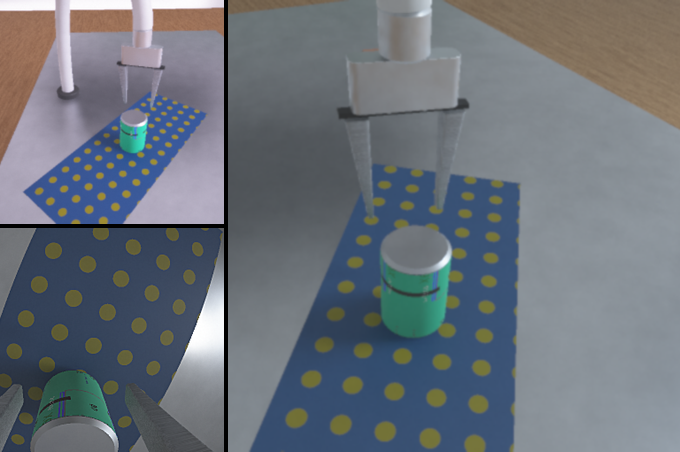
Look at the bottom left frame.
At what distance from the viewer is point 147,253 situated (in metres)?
0.239

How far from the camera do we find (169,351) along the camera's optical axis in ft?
0.890

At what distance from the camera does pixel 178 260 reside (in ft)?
0.817

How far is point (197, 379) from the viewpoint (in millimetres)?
293

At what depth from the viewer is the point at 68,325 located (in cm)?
23.7

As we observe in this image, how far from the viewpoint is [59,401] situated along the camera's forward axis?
17.0 centimetres

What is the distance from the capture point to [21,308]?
0.221 m

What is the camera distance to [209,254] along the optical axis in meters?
0.257

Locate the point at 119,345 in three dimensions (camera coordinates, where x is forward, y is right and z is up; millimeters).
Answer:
(254, 9, -7)

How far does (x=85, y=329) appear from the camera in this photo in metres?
0.242

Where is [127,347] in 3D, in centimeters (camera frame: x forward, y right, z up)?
(25.7, 2.0, -0.9)
